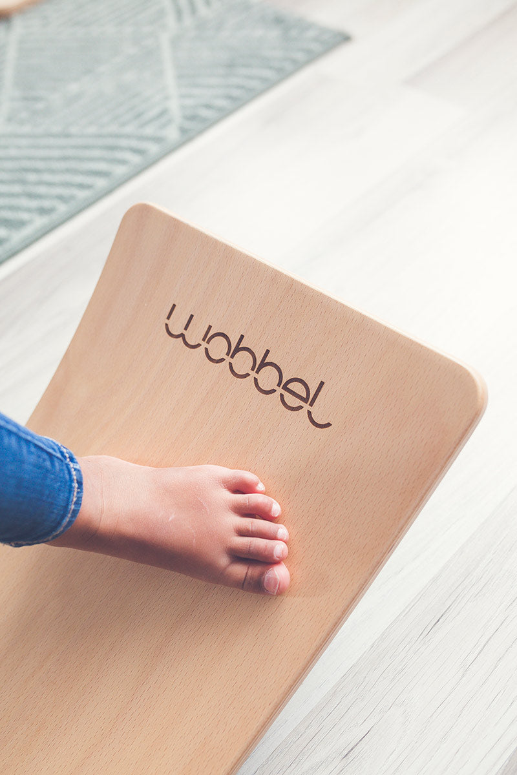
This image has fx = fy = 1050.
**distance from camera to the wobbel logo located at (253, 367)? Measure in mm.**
Roughly 770 millimetres.

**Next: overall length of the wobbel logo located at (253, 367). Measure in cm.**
I'd guess 14.3 centimetres.

